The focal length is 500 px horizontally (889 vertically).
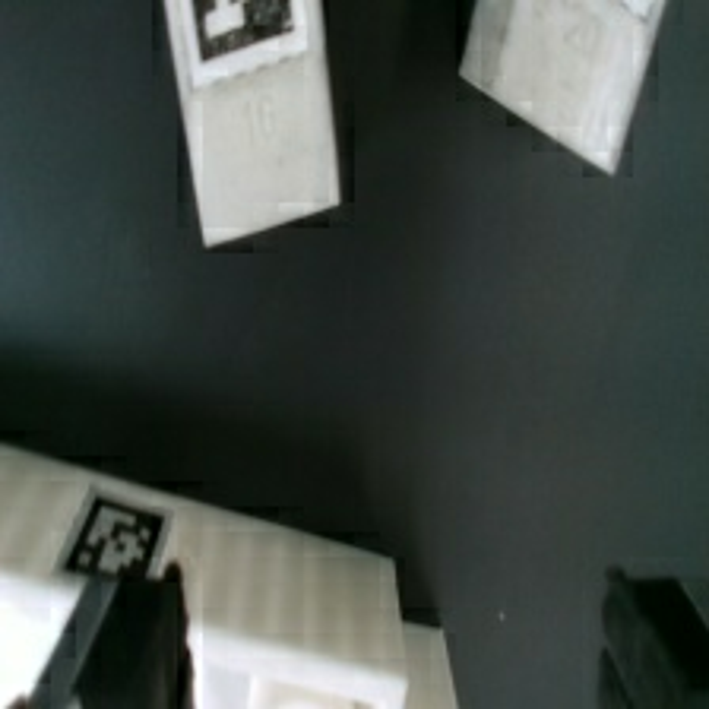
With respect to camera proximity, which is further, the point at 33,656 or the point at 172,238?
the point at 33,656

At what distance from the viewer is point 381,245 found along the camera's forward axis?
144 mm

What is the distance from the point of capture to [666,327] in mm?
155

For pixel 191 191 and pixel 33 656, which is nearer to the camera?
pixel 191 191

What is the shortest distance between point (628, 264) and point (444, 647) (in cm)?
9.0

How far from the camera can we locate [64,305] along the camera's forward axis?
0.142 metres

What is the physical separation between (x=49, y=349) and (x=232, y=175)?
0.075 meters

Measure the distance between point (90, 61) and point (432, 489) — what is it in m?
0.119

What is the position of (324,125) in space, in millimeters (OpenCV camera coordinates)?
(-8, -27, 107)

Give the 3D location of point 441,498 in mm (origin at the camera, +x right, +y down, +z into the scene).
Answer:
(27, 27, 163)

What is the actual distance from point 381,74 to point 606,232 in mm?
72

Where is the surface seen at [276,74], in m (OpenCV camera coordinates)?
(-0.017, -0.032, 0.104)

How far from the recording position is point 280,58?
0.104 metres

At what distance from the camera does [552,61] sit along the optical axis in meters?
0.108

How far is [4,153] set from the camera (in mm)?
133

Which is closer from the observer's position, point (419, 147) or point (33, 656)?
point (419, 147)

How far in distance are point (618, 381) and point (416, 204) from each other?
7.3cm

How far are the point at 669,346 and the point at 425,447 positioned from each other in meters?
0.078

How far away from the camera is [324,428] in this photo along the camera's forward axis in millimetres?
155

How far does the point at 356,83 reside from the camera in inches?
5.31

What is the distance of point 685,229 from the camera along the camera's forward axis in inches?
5.88
